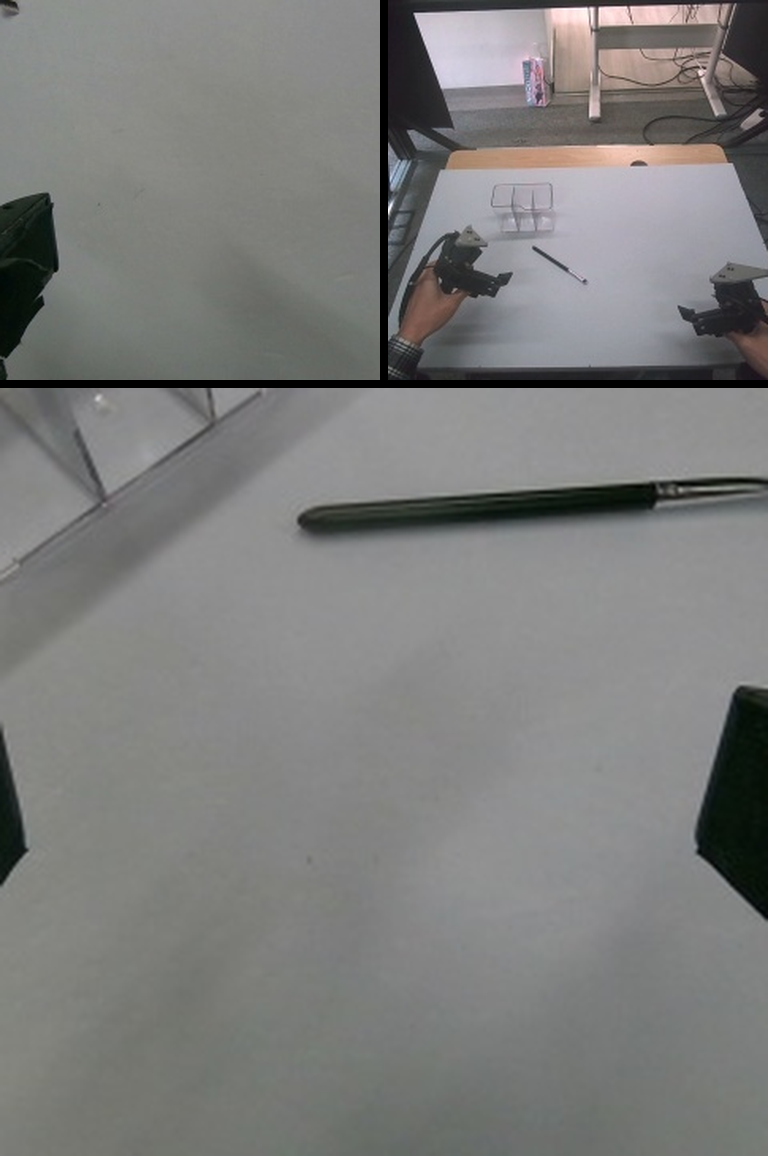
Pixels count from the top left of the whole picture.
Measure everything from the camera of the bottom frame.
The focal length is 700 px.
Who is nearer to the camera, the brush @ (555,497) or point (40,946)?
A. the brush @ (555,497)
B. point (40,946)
B

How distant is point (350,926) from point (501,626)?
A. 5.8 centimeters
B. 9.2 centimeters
B

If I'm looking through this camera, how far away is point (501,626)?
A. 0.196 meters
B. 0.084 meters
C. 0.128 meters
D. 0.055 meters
A

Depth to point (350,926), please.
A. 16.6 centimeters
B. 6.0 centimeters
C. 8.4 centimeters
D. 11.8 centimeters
A

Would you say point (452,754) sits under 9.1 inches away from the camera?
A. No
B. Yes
B

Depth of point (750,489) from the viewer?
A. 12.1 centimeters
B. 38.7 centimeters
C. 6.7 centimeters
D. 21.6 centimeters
D

